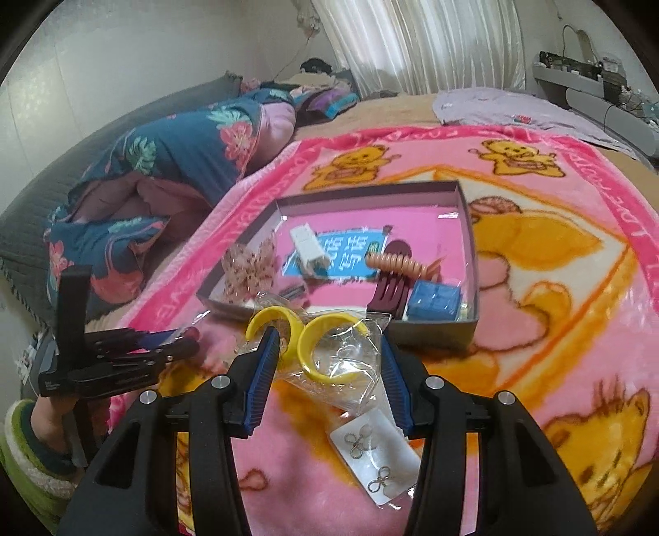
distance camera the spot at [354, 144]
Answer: 0.632 m
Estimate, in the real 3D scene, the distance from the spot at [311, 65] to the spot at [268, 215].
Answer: 2.590 m
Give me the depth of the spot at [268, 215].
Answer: 0.412 m
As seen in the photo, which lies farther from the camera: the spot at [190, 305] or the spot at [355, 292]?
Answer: The spot at [190, 305]
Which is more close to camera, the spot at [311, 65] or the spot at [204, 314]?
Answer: The spot at [204, 314]
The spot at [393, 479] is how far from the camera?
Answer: 0.112 m
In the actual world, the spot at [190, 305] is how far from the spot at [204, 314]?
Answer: 0.049 m
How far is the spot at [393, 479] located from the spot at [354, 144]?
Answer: 0.705 m
